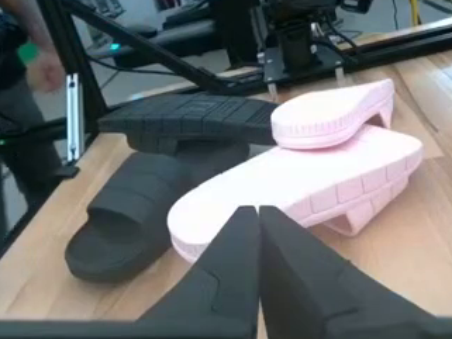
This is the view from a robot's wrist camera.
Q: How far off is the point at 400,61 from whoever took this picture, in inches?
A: The point at 400,61 has a depth from the camera of 28 in.
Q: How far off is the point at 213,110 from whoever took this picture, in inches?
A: The point at 213,110 has a depth from the camera of 21 in.
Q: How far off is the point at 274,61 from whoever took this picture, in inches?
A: The point at 274,61 has a depth from the camera of 31 in.
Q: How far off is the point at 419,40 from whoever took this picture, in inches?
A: The point at 419,40 has a depth from the camera of 29 in.
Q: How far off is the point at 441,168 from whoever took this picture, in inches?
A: The point at 441,168 has a depth from the camera of 17 in.
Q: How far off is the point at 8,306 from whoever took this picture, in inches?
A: The point at 8,306 has a depth from the camera of 16 in.
